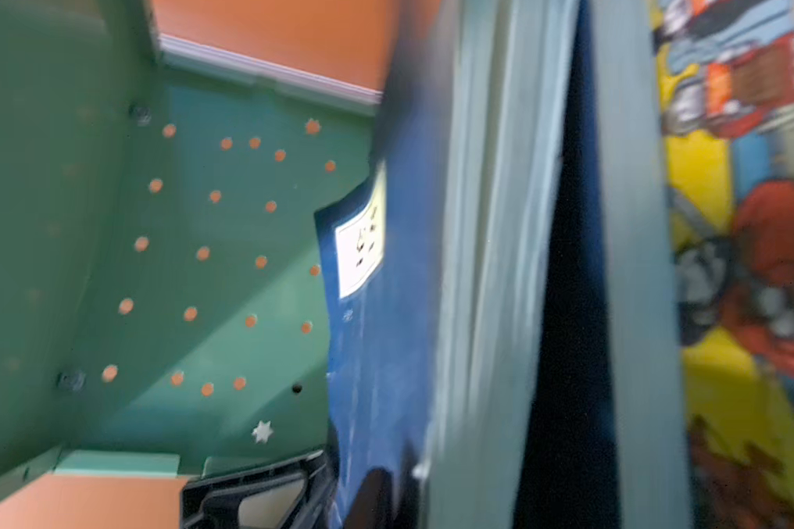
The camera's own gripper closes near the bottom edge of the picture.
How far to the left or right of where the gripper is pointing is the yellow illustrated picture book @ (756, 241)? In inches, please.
right: 1.7 in
